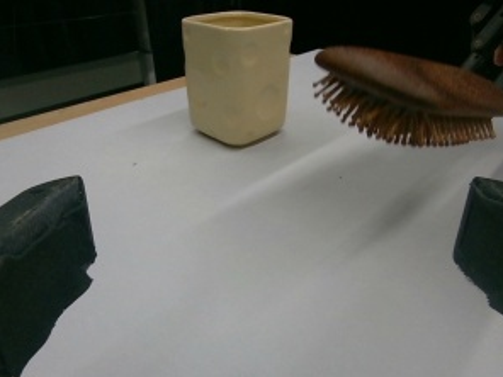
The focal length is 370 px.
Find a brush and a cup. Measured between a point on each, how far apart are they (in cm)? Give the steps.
Brush: pixel (413, 101), depth ≈ 20.1 cm
Cup: pixel (237, 41), depth ≈ 30.1 cm
Gap in the image plane ≈ 12.6 cm
Depth gap = 30.1 - 20.1 = 10.0 cm
Straight-line distance = √(gap in the image plane² + depth gap²) = √(12.6² + 10.0²) = 16.1 cm
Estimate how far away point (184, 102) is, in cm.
47.7
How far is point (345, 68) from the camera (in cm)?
21.6
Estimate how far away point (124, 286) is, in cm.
21.9
